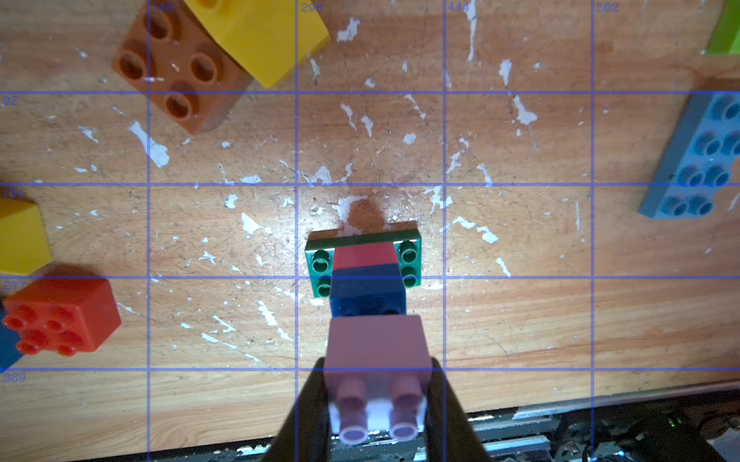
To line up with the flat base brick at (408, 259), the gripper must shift right.
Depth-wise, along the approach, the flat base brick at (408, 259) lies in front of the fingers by 2 in.
